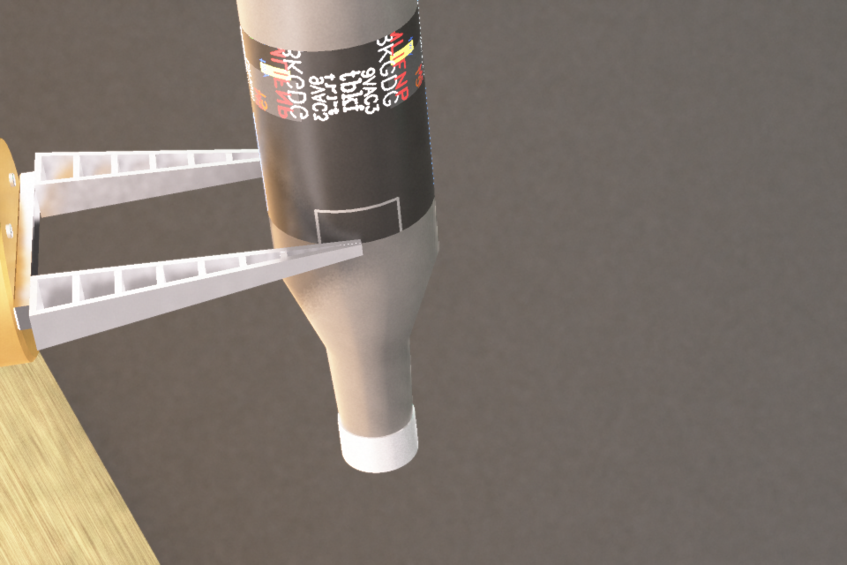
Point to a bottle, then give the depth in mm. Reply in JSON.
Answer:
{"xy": [348, 188], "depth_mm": 634}

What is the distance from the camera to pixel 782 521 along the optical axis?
5.599 feet

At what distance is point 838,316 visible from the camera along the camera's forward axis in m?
1.74

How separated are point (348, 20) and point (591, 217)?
1.19 meters

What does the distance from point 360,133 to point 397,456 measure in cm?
15.4

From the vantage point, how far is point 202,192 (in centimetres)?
179.7

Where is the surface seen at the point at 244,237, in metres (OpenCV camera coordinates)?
(-0.170, -0.043, 1.786)

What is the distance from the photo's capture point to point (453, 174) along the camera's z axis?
1.79 m

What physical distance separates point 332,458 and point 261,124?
1122mm

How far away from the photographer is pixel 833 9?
1.81 metres

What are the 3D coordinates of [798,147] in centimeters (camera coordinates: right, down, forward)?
(35.6, -12.8, 178.0)

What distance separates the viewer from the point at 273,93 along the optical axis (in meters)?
0.62

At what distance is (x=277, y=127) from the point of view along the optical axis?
0.63m

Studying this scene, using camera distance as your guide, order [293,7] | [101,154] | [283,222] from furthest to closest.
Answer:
[101,154], [283,222], [293,7]

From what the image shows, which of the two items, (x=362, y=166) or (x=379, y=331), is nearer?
(x=362, y=166)

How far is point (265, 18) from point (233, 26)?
124.5 cm

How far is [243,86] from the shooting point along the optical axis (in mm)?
1818

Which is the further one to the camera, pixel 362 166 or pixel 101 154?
pixel 101 154
